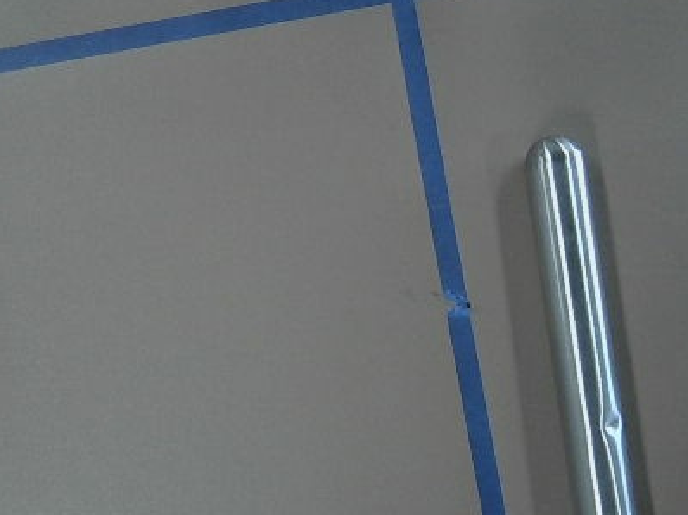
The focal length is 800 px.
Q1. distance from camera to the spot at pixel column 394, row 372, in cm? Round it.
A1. 35 cm.

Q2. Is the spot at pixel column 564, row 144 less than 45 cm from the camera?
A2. Yes.

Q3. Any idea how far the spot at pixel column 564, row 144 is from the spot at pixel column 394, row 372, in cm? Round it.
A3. 12 cm.

